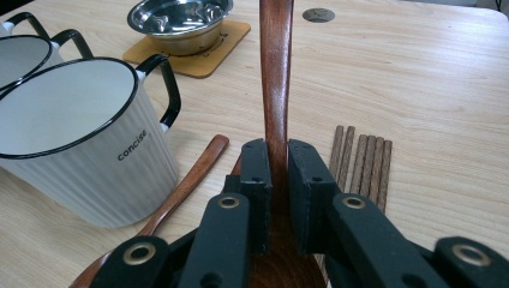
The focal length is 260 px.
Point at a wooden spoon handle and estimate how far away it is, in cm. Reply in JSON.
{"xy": [217, 145], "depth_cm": 23.9}
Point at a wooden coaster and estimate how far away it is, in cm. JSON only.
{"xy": [197, 66], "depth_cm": 32.7}
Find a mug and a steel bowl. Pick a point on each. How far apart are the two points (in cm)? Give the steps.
Mug: at (85, 147), depth ≈ 13.2 cm
Steel bowl: at (180, 23), depth ≈ 37.6 cm
Offset across the image ≈ 17.7 cm
Depth offset = 37.6 - 13.2 = 24.4 cm
Straight-line distance = √(offset across the image² + depth offset²) = √(17.7² + 24.4²) = 30.1 cm
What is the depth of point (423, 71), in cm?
30.0
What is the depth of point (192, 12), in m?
0.379
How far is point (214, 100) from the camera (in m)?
0.290
